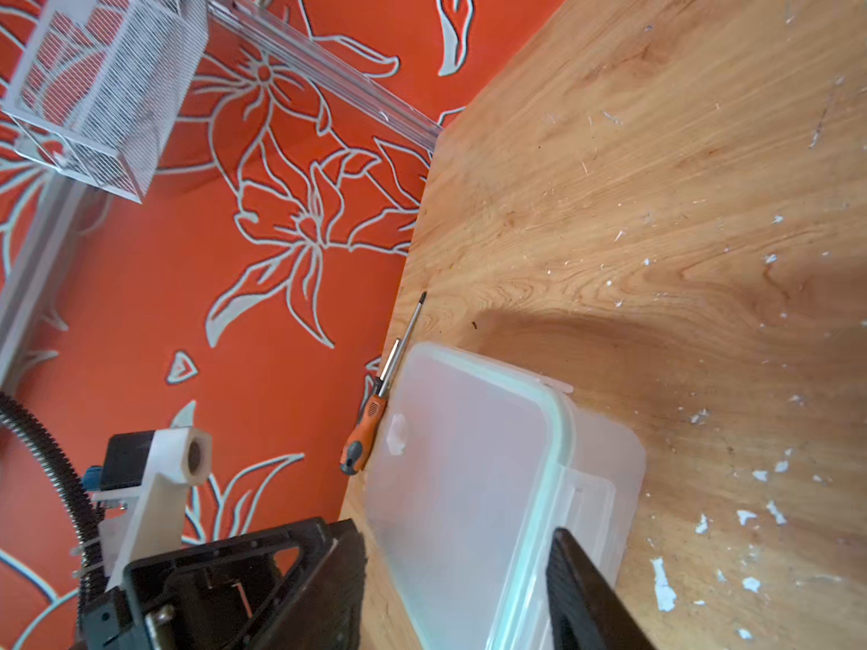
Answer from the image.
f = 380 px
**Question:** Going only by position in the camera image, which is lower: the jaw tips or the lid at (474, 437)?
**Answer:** The jaw tips are lower in the camera image.

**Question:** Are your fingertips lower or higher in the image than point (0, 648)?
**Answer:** The fingertips are higher in the image.

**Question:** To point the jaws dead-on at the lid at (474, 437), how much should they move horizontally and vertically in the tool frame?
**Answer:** Go 0.008 m right and 0.054 m down.

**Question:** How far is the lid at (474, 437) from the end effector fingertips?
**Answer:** About 0.116 m straight-line.

